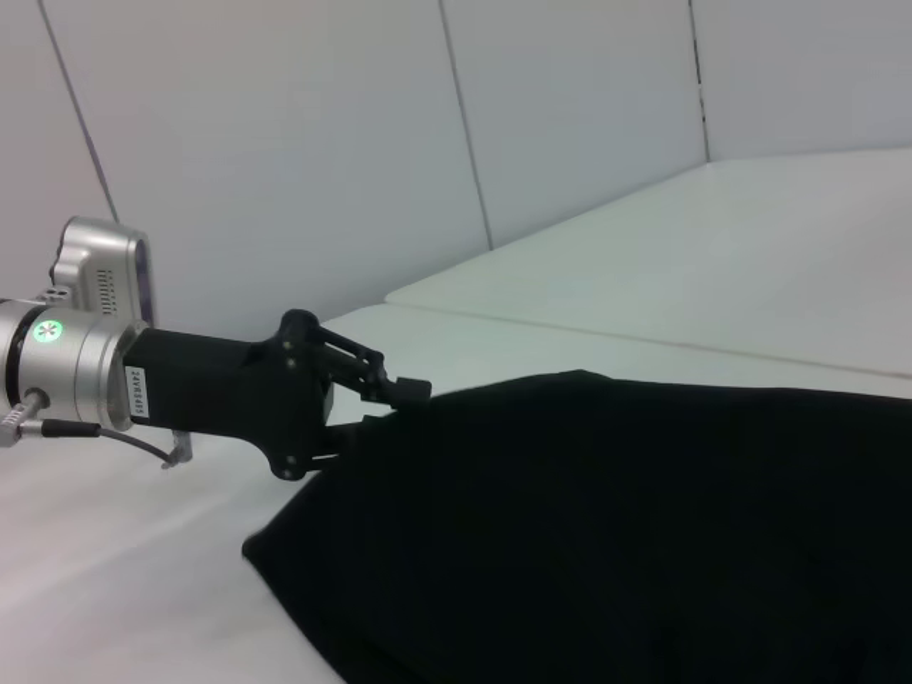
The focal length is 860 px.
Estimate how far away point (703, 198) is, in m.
1.042
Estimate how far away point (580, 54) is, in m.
1.084
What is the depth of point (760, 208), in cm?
92.8
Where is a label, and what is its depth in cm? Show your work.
Location: (137, 391)
Endpoints: (134, 368), (140, 416)
Apparent size = √((140 - 134)² + (416 - 368)²) = 48 px
True size ≈ 2.5 cm
Distance from the camera = focal length · true size / apparent size = 860 · 2.5 / 48 = 44.8 cm
